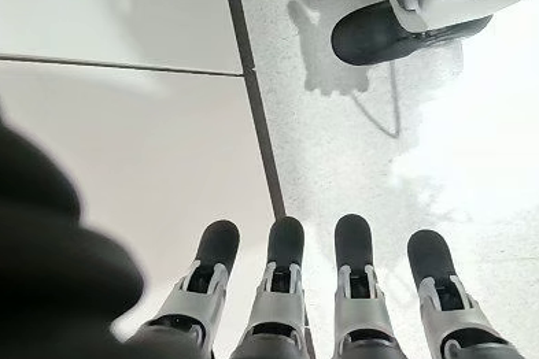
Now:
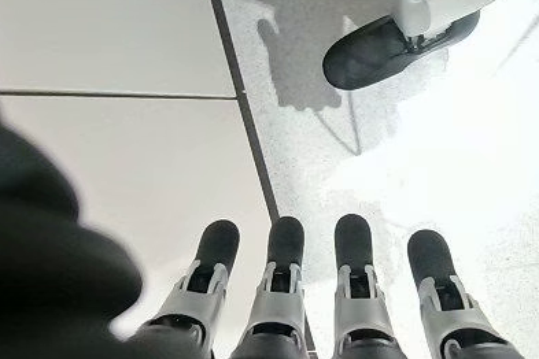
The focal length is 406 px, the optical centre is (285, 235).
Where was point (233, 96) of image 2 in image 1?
[240, 73]
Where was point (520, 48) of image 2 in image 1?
[531, 40]
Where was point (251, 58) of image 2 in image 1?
[263, 36]
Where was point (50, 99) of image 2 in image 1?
[54, 67]
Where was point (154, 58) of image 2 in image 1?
[160, 32]
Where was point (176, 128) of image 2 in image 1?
[178, 101]
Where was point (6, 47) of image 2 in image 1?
[14, 16]
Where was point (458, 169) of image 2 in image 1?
[460, 159]
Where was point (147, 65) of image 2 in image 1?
[153, 39]
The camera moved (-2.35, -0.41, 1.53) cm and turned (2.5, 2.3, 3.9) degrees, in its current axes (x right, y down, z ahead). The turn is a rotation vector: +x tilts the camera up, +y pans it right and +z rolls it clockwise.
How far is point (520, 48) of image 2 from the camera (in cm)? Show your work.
In image 1: (531, 40)
Lens distortion: small
With the camera's turn undone = (531, 40) rotated by (-2.5, -2.3, -3.9) degrees = (492, 50)
Shift in x = 492 - 520 = -28 px
Pixels from centre = 492 - 285 = 207 px
Depth = (focal length * move right - pixels from centre * move ahead) / shift = (406 * (-2.35) - 207 * 1.53) / (-28) = (-954.1 - 316.71) / (-28) = -1270.81 / (-28) = 45.4 cm
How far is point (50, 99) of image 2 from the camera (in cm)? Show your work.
In image 1: (54, 67)
Lens distortion: small
With the camera's turn undone = (54, 67) rotated by (-2.5, -2.3, -3.9) degrees = (25, 100)
Shift in x = 25 - 50 = -25 px
Pixels from centre = 25 - 285 = -260 px
Depth = (focal length * move right - pixels from centre * move ahead) / shift = (406 * (-2.35) - (-260) * 1.53) / (-25) = (-954.1 - (-397.8)) / (-25) = -556.3 / (-25) = 22.3 cm
